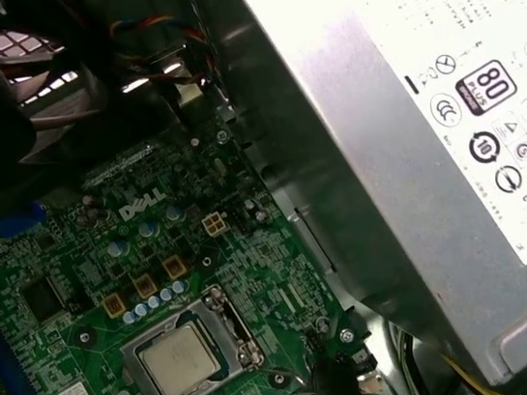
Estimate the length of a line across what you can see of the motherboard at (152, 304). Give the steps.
True size ≈ 15.9 cm
Edge pixels: (28, 376), (290, 226)
Apparent size = √((290 - 28)² + (376 - 226)²) = 302 px
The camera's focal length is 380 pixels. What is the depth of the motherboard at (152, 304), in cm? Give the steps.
Distance from the camera = focal length × true size / apparent size = 380 × 15.9 / 302 = 20.0 cm
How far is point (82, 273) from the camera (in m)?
0.206
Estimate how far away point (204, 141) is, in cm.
21.8
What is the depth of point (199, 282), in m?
0.210
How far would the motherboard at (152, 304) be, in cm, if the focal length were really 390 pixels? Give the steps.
Distance from the camera = focal length × true size / apparent size = 390 × 15.9 / 302 = 20.5 cm
